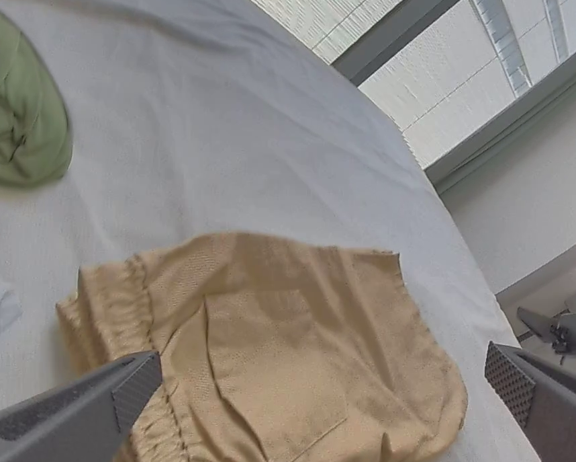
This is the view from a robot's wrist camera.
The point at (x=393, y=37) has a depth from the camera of 1291 mm.
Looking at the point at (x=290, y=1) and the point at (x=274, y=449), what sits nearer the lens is the point at (x=274, y=449).
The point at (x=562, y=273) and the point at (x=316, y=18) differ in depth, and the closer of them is the point at (x=316, y=18).
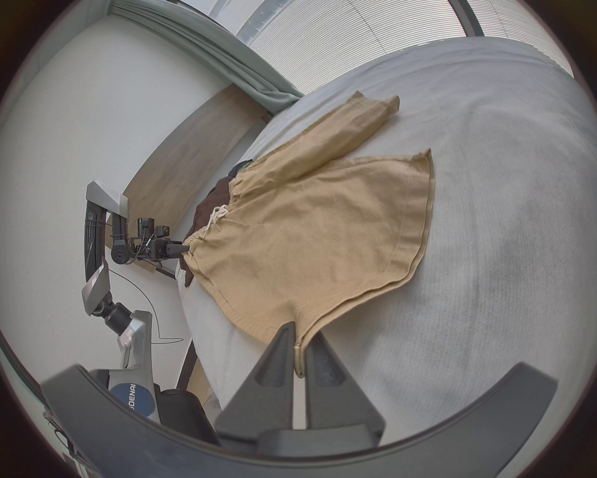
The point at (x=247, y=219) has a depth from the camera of 309 mm.
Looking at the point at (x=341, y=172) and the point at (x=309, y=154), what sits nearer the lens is the point at (x=341, y=172).
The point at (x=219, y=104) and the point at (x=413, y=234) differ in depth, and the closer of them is the point at (x=413, y=234).
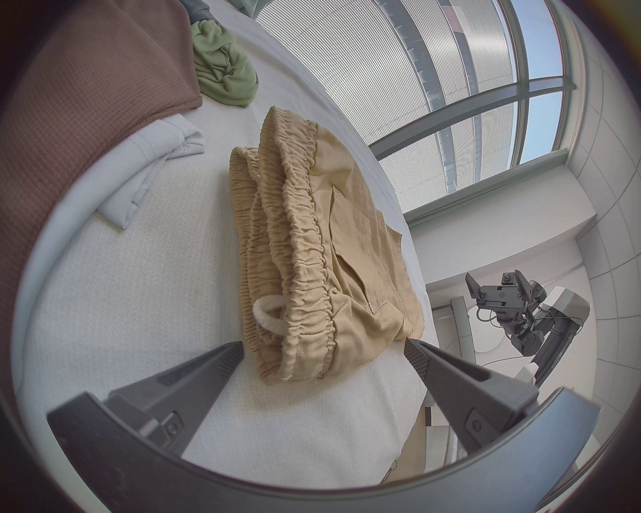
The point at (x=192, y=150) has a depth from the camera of 86 mm.
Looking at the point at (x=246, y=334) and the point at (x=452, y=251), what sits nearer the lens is the point at (x=246, y=334).
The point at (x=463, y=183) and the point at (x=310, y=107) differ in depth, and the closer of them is the point at (x=310, y=107).
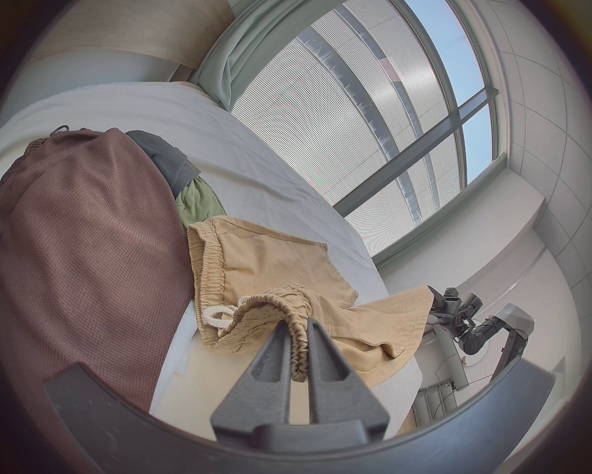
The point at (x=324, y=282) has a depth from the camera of 443 mm.
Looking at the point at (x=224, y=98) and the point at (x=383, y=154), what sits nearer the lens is the point at (x=224, y=98).
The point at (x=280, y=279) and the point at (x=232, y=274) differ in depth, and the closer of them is the point at (x=232, y=274).
